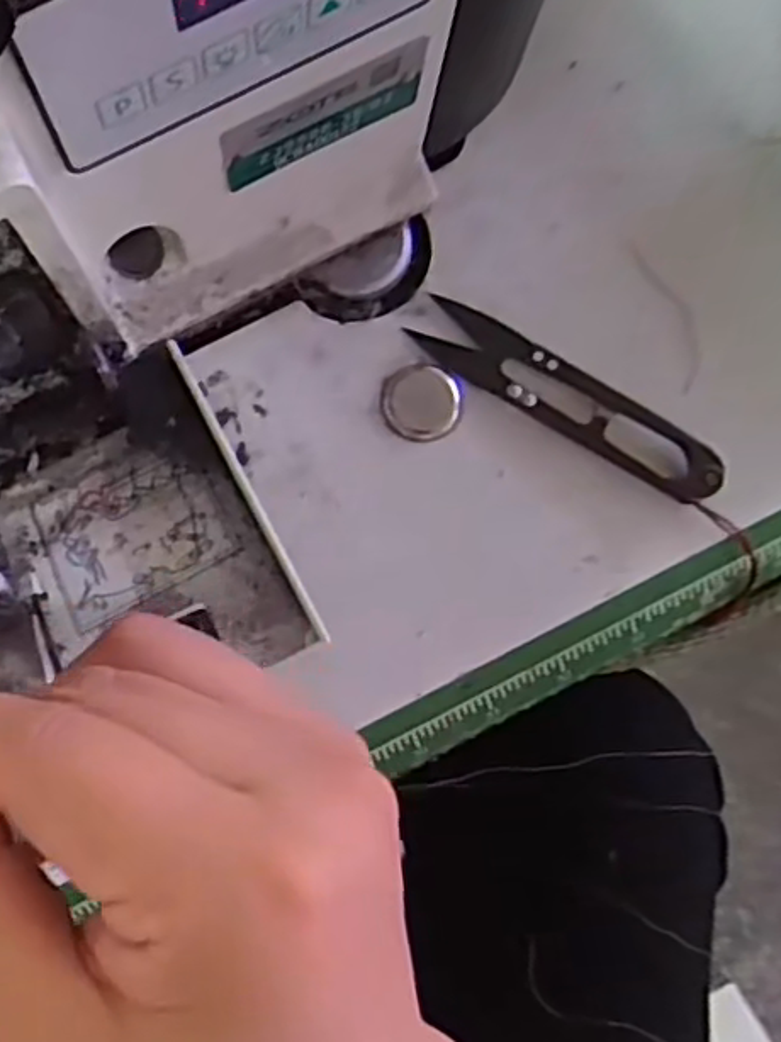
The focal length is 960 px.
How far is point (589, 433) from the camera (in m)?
0.29
